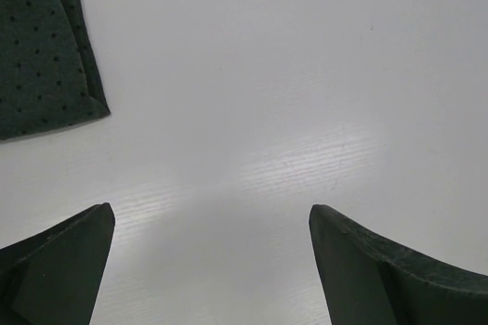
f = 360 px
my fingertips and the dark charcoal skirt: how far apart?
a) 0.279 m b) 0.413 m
a
